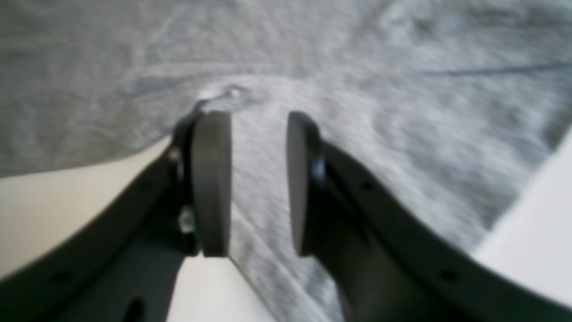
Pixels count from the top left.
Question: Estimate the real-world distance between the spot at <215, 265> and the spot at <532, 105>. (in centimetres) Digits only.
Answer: 19.5

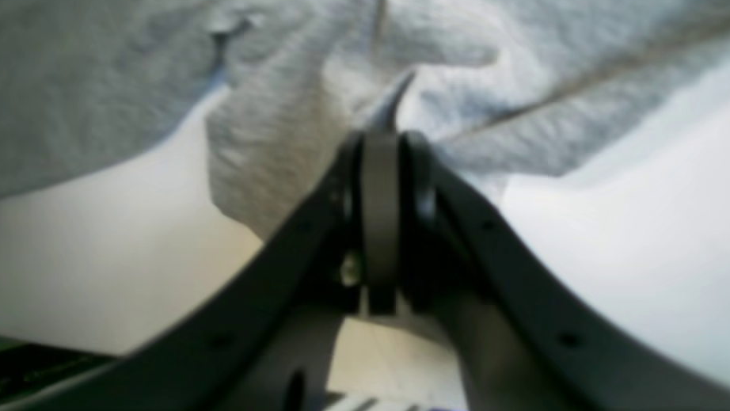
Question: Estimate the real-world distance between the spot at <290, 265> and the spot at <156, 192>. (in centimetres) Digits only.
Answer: 18.5

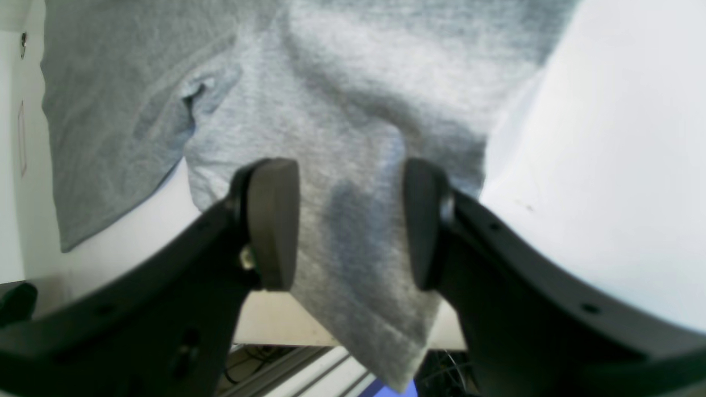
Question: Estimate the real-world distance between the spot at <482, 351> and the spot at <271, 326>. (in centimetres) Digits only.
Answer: 12.4

